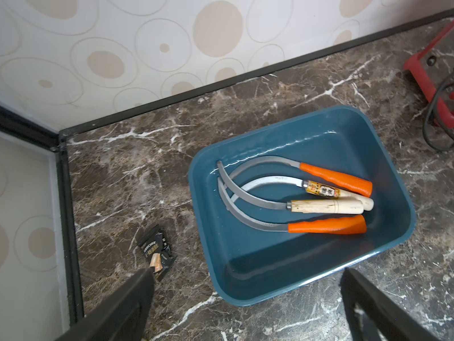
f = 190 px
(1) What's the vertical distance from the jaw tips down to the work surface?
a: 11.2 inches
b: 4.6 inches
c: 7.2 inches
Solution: a
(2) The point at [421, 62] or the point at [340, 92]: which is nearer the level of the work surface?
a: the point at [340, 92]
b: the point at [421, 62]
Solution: a
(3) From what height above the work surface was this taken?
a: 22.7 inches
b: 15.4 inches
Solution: b
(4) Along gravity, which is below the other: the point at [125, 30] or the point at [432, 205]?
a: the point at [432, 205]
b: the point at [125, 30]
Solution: a
